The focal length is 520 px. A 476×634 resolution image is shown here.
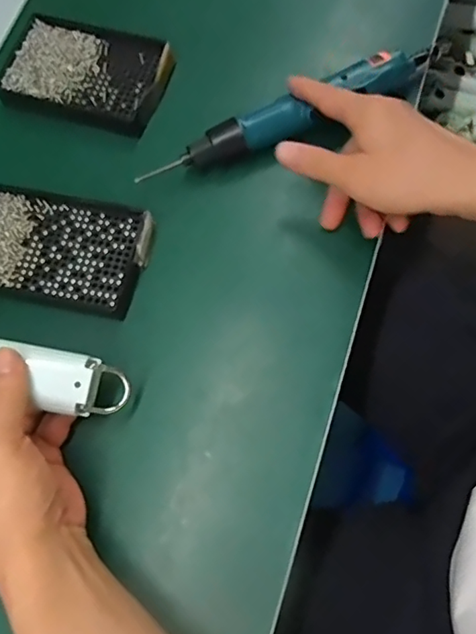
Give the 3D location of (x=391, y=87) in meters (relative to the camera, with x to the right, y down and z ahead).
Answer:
(0.133, -0.198, 0.445)

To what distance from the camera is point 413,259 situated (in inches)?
19.94

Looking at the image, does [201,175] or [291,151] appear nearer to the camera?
[291,151]

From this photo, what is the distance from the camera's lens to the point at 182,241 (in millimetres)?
437

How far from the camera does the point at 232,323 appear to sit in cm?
42.0

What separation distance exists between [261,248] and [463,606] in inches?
11.67

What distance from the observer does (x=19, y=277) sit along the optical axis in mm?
419

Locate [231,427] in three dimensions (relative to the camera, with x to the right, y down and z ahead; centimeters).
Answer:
(-0.5, 8.2, 39.0)

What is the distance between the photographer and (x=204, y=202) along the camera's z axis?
0.44 metres

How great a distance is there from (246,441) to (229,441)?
1.3cm

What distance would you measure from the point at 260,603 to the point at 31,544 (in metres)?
0.15

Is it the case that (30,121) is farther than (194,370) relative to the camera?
Yes

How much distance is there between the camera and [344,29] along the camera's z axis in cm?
54.4

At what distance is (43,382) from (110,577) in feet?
0.43

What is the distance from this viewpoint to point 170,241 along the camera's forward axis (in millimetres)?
435

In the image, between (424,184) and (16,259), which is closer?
(424,184)

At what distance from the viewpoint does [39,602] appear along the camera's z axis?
0.962 feet

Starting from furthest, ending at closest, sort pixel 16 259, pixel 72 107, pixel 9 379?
pixel 72 107 > pixel 16 259 > pixel 9 379

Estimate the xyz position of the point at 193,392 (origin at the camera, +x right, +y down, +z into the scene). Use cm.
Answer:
(-3.4, 5.8, 40.0)

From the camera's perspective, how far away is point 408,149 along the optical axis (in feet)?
1.11

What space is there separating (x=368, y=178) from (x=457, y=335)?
0.773ft

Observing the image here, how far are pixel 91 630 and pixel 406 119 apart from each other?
37.0cm

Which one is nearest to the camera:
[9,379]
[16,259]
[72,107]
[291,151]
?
[9,379]
